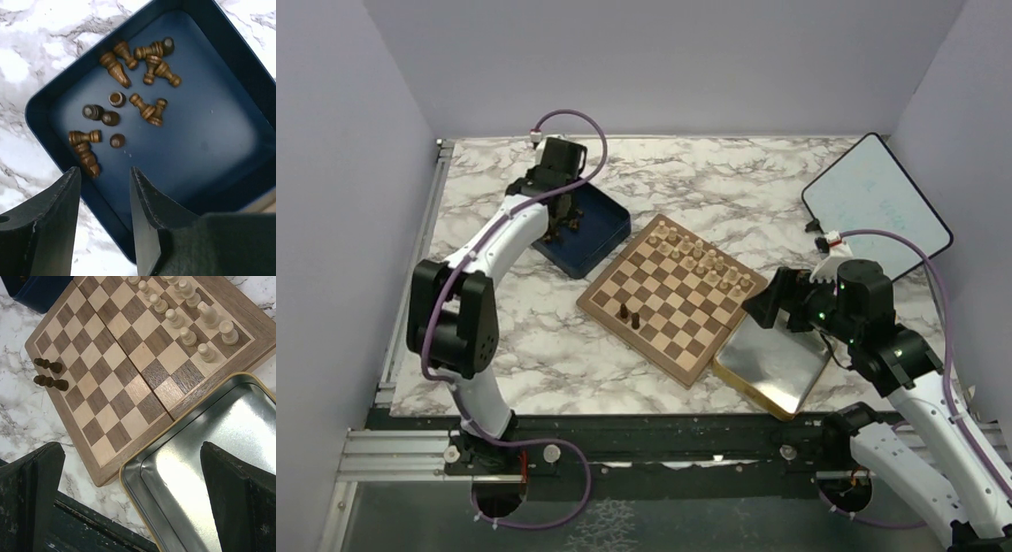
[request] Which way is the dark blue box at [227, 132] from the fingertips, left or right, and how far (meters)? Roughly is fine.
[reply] right 0.12 meters
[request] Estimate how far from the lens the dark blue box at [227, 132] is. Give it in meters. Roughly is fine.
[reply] roughly 0.25 meters
